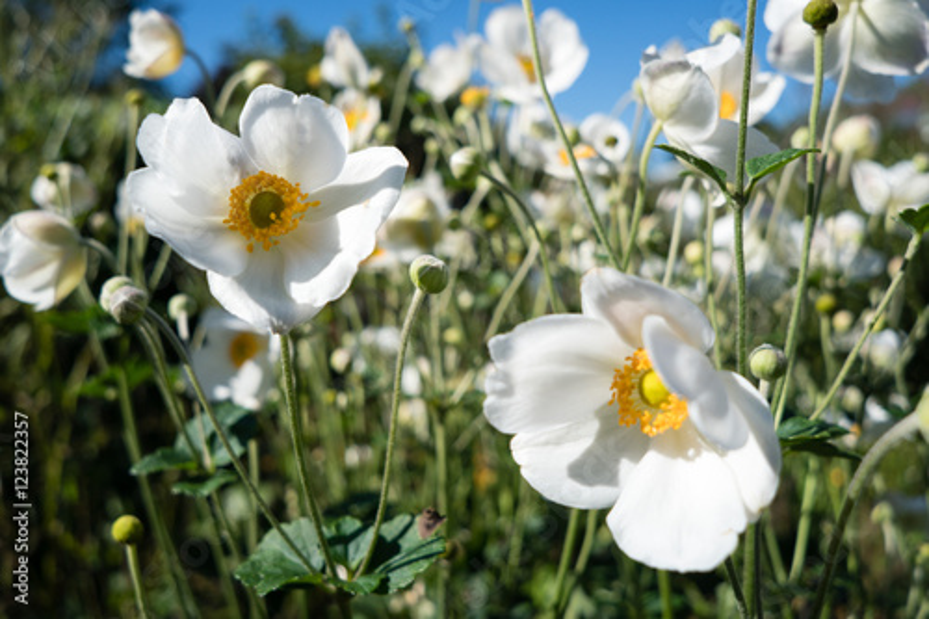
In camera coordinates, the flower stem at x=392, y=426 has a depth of 27.2 centimeters.
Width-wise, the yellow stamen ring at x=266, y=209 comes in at 2.5 centimeters.
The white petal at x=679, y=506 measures 3.2 centimeters across.
